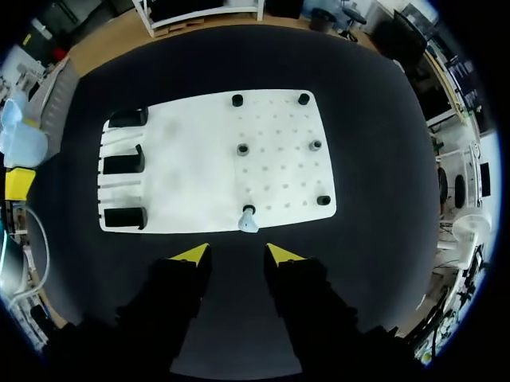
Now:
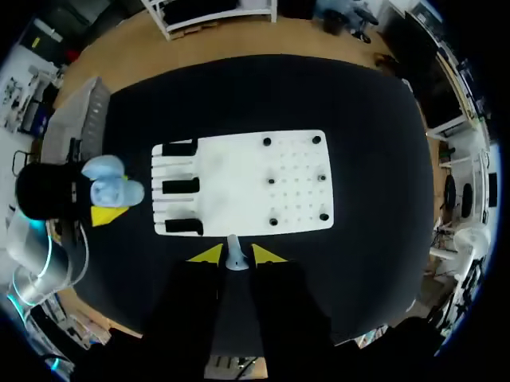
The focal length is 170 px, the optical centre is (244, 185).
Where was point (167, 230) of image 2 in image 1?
[107, 224]
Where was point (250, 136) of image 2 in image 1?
[217, 96]
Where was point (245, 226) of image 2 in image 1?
[209, 217]
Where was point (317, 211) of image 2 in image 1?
[313, 192]
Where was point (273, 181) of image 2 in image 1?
[247, 149]
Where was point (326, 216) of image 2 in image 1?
[326, 199]
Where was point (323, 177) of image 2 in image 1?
[318, 144]
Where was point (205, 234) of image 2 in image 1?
[152, 229]
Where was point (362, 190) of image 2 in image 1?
[367, 166]
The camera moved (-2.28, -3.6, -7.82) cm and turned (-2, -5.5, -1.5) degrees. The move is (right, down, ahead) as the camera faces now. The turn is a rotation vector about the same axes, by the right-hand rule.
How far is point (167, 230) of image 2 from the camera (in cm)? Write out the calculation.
In image 1: (107, 224)
Lens distortion: too large to triangulate
Depth by eye ≈ 23.1 cm
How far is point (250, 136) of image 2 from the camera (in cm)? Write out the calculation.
In image 1: (217, 96)
Lens distortion: too large to triangulate
Depth by eye ≈ 25.6 cm
